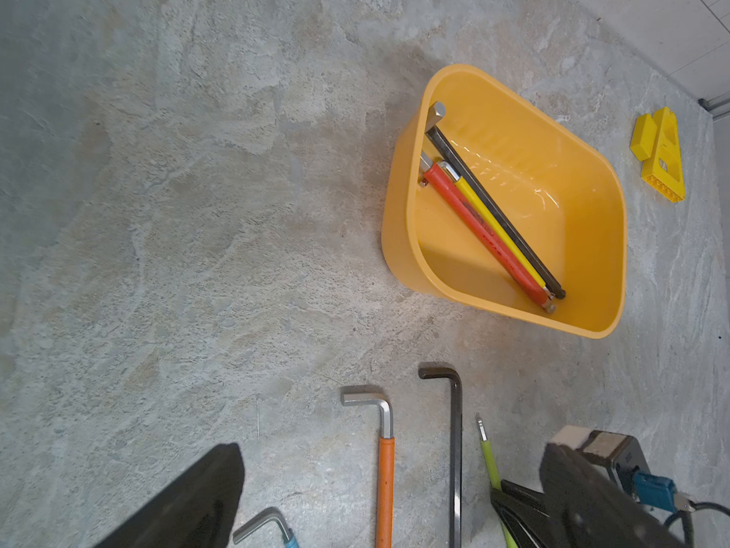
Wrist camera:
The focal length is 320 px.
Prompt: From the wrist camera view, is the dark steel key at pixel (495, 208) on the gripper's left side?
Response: No

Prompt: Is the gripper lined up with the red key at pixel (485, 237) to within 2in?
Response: No

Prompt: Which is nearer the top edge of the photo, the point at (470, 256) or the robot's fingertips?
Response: The point at (470, 256)

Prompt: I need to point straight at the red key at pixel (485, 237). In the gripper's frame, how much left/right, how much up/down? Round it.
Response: Right: 9cm; down: 2cm

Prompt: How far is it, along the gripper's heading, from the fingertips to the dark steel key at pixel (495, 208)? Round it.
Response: 24cm

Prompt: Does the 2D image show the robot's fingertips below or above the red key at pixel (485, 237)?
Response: Below

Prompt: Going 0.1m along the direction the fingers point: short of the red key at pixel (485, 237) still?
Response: Yes

